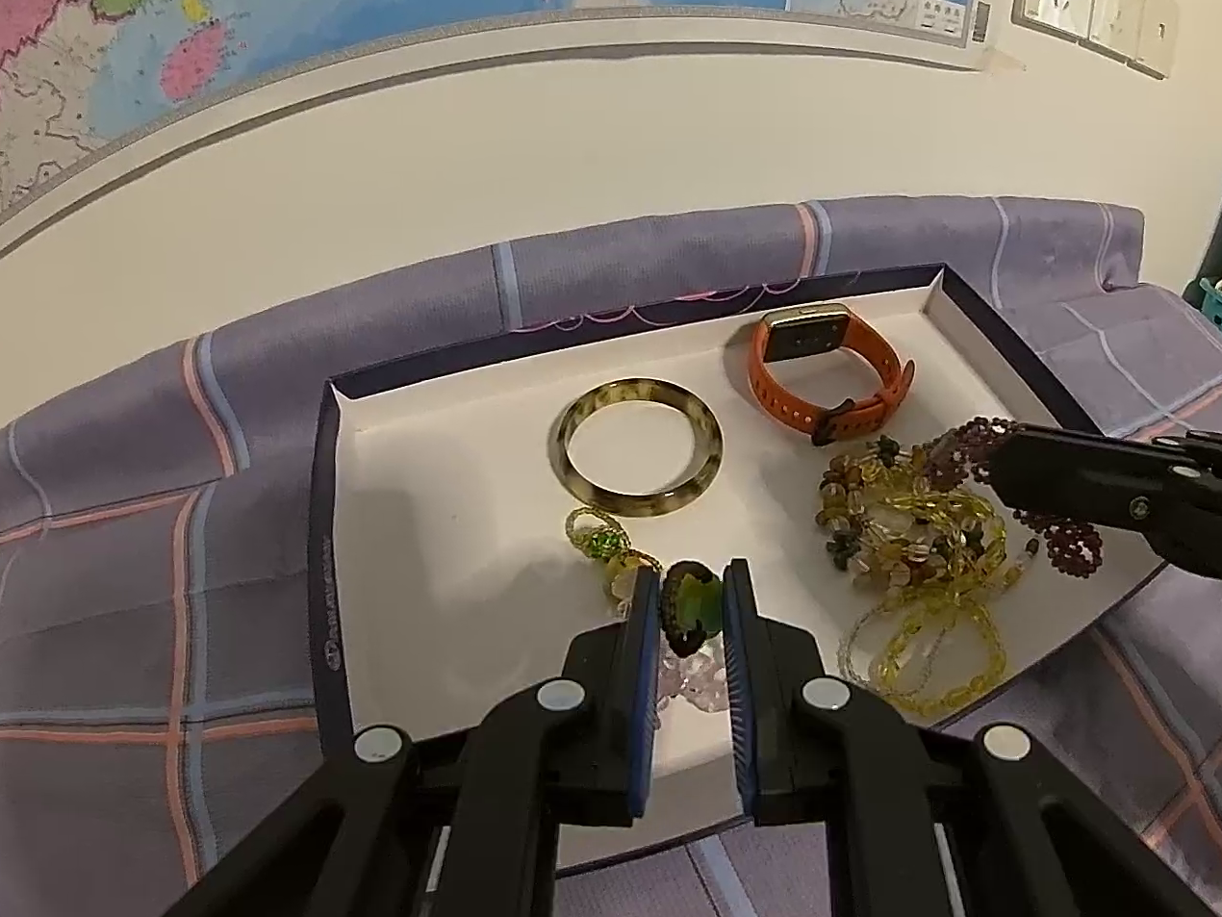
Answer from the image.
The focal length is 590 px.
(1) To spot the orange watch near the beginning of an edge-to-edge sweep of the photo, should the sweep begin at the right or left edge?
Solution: right
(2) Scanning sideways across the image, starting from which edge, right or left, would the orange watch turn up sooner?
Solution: right
